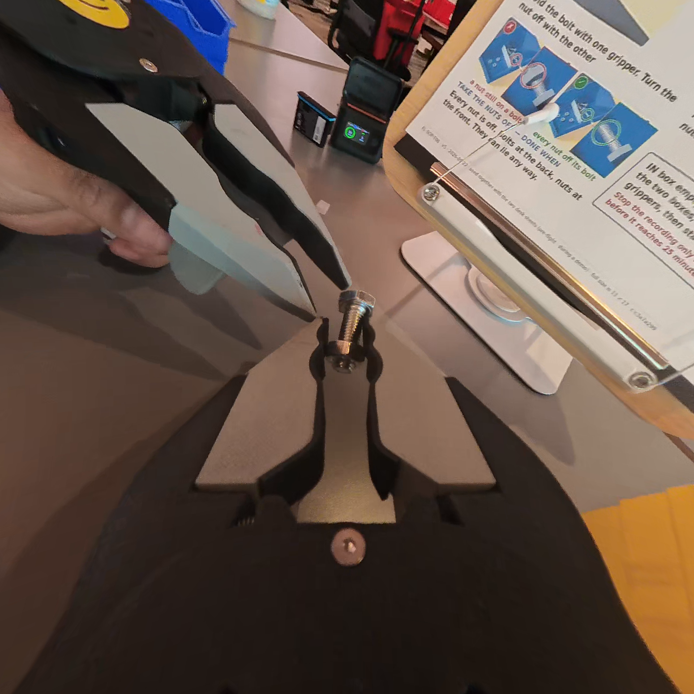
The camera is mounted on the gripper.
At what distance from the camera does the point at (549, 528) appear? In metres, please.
0.056 metres
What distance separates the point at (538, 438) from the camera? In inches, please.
10.1 inches
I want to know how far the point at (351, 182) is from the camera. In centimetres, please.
37.8 centimetres
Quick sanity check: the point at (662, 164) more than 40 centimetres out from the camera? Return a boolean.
False
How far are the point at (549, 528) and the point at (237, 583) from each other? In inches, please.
2.3 inches
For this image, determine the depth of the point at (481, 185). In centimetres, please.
22.1 centimetres
